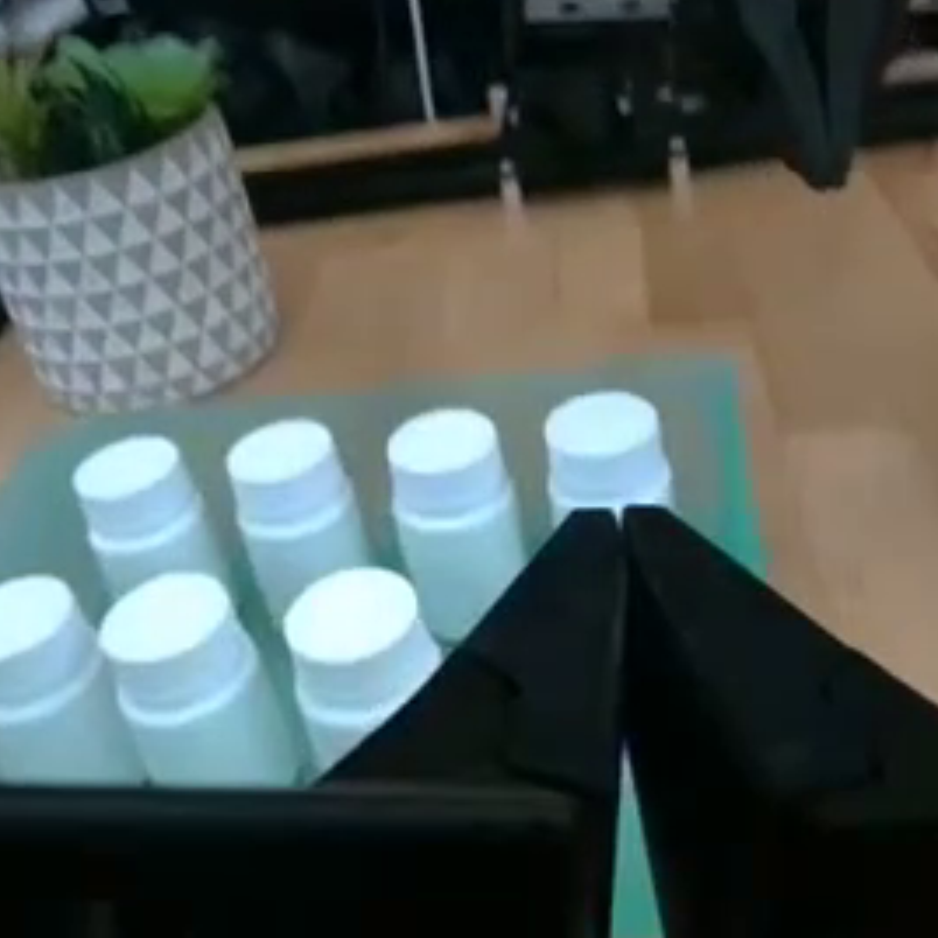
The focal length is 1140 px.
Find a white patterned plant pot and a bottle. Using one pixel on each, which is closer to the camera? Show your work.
White patterned plant pot: at (117, 246), depth ~ 51.3 cm
Bottle: at (197, 698), depth ~ 30.2 cm
Compare the depths: 30.2 < 51.3
Closer to the camera: bottle
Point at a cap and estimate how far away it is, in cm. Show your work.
Pixel: (446, 456)
Edges: (389, 470), (500, 453)
Size in pixels = sqrt((500 - 389)**2 + (470 - 453)**2) = 112 px
Actual size ~ 3.5 cm
Distance = focal length * actual size / size in pixels = 1140 * 3.5 / 112 = 35.6 cm
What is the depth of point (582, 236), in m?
0.663
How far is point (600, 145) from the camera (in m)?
0.718
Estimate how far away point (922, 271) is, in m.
0.560
